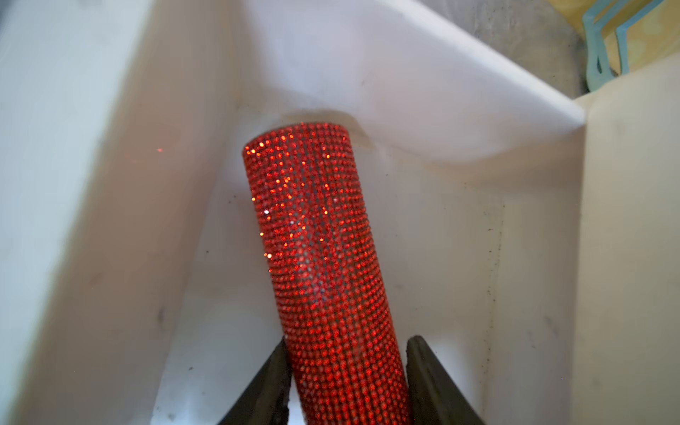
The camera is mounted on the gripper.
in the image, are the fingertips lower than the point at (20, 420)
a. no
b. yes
a. no
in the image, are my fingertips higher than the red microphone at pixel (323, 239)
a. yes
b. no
b. no
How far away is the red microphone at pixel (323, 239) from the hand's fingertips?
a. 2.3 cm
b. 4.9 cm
b. 4.9 cm
